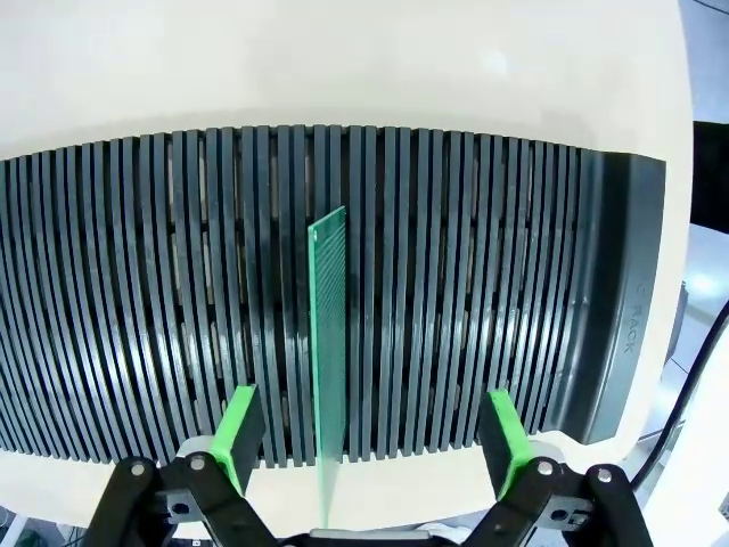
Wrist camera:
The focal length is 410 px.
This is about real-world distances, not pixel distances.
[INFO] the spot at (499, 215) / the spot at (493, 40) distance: 4 inches
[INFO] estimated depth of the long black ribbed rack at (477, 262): 8 inches
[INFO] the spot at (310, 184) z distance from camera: 7 inches
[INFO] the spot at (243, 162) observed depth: 7 inches
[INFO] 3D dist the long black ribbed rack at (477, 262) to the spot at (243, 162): 5 inches
